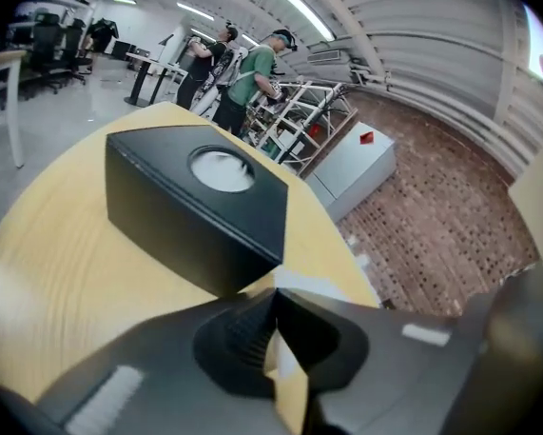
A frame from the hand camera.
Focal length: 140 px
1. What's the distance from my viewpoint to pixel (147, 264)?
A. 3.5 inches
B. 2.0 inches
A.
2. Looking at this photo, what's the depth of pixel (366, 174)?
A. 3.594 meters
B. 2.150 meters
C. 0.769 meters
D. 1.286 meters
D.
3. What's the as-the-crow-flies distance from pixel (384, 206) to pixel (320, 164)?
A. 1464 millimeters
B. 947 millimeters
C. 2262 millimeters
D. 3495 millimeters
B.
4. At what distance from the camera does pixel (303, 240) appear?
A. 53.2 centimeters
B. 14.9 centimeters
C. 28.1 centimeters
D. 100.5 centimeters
C.
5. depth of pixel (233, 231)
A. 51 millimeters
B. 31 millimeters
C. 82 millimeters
C.
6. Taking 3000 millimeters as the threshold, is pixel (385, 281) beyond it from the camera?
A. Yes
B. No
B.
